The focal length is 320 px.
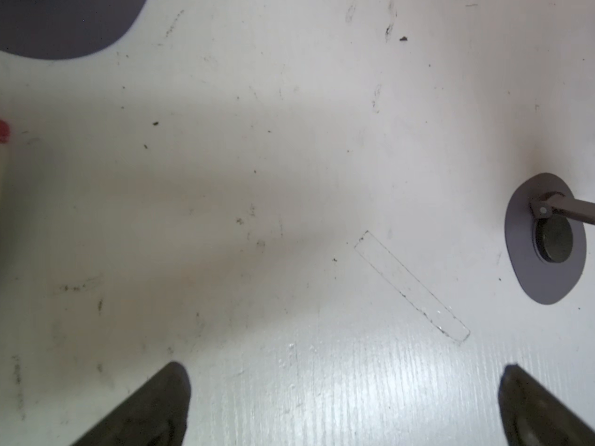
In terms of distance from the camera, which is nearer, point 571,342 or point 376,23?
point 376,23

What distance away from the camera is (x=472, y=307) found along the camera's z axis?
182mm

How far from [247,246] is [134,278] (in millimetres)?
44

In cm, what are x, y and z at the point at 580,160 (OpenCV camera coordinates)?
(22.6, -4.6, 21.7)

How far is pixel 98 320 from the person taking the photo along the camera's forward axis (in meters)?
0.133

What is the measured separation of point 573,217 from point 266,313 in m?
0.194

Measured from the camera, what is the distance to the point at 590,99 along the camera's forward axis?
0.735 feet

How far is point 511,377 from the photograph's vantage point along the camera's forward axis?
81 millimetres

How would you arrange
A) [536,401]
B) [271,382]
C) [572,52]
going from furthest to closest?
1. [572,52]
2. [271,382]
3. [536,401]

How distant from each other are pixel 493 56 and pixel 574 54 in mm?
98

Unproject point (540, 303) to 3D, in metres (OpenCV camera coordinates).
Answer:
(0.168, 0.053, 0.198)

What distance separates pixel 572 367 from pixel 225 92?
0.284 m

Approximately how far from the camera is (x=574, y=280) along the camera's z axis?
0.682 feet

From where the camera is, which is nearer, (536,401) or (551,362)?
(536,401)

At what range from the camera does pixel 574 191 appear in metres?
0.214

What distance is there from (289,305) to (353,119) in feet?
0.311

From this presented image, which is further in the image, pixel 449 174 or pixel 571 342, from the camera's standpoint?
pixel 571 342

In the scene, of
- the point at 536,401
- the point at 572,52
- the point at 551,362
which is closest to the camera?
the point at 536,401

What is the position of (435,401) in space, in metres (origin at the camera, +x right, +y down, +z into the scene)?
(0.078, 0.094, 0.172)

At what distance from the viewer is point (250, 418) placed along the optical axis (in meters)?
0.146

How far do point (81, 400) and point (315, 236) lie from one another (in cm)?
10.5

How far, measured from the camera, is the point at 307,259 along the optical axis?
0.509 feet

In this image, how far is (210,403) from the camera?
142 mm
